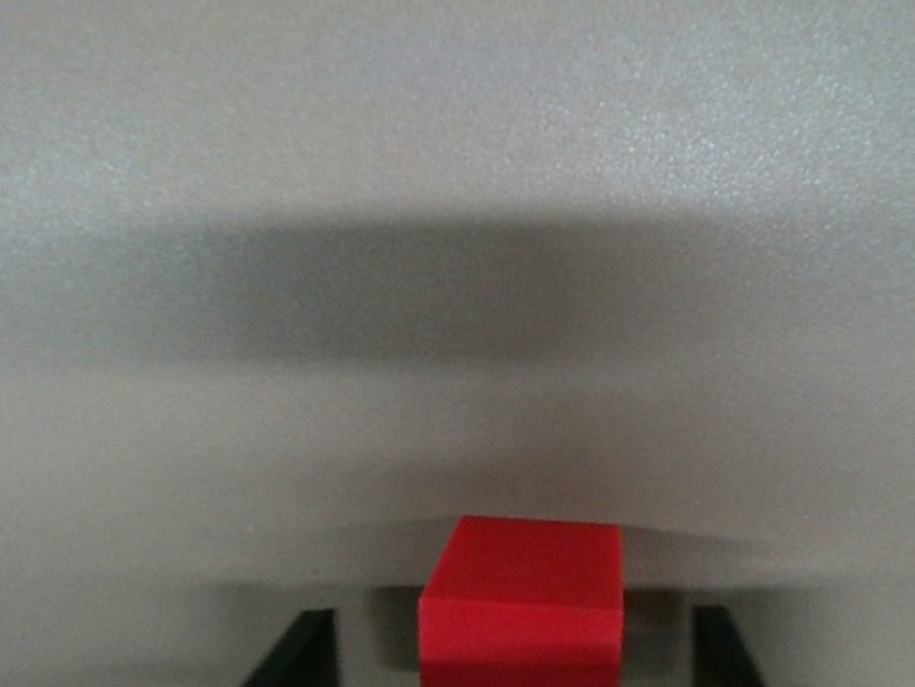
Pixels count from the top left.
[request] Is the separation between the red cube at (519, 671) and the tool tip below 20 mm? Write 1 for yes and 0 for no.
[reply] 0
